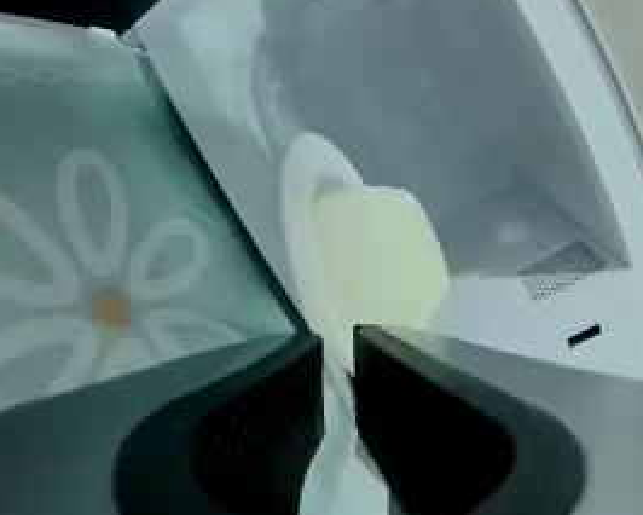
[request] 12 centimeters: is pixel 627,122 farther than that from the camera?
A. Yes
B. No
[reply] A
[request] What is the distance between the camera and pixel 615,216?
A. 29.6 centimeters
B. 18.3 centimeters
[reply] B
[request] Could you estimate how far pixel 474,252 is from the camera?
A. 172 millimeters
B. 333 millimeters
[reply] B
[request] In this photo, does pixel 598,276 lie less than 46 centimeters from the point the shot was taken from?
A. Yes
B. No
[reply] A
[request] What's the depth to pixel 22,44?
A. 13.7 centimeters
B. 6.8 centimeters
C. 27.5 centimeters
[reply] A
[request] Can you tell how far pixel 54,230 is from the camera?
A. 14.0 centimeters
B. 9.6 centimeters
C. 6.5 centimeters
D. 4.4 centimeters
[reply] A
